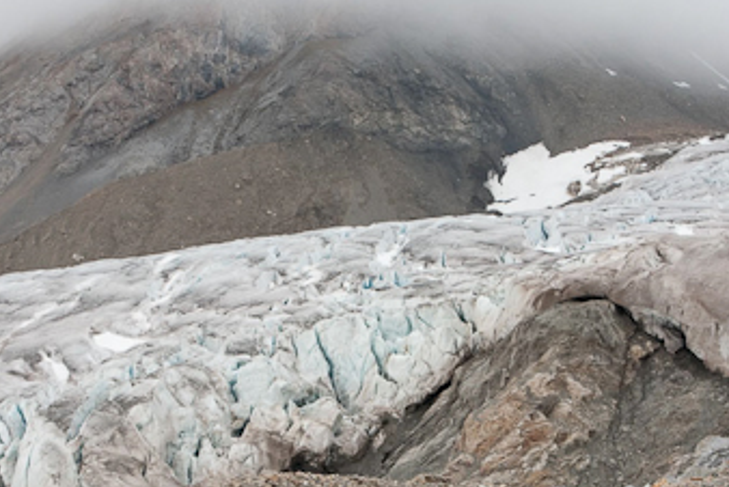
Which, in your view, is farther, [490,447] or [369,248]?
[369,248]

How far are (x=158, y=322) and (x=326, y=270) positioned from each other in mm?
4754

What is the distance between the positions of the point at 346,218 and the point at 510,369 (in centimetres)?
4849

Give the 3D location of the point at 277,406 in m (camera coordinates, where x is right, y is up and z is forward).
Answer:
(-1.91, -3.59, 22.81)

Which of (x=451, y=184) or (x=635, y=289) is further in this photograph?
(x=451, y=184)

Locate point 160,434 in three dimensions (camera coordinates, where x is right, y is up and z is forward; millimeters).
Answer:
(-4282, -4021, 21890)

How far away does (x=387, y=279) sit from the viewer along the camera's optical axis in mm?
27138

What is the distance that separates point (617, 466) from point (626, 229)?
10846 mm

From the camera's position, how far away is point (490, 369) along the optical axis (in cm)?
2247

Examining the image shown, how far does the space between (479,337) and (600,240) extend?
5.44 m

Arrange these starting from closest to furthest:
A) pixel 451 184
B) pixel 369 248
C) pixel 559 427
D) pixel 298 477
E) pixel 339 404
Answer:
pixel 298 477 → pixel 559 427 → pixel 339 404 → pixel 369 248 → pixel 451 184

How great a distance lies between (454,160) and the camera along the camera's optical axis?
3138 inches

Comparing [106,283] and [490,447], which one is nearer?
[490,447]

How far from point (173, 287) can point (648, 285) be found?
1358cm

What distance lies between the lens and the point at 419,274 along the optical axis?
2719 centimetres

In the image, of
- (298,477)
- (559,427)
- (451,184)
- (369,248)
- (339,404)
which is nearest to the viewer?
(298,477)

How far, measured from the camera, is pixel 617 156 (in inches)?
2860

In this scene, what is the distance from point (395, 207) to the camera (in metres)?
71.3

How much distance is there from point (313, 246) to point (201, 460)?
35.9ft

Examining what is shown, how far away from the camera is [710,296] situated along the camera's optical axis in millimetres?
21515

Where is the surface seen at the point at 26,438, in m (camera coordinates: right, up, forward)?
(-6.95, -4.03, 21.52)

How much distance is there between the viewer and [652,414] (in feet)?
65.9

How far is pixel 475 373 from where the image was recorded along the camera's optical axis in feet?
74.8
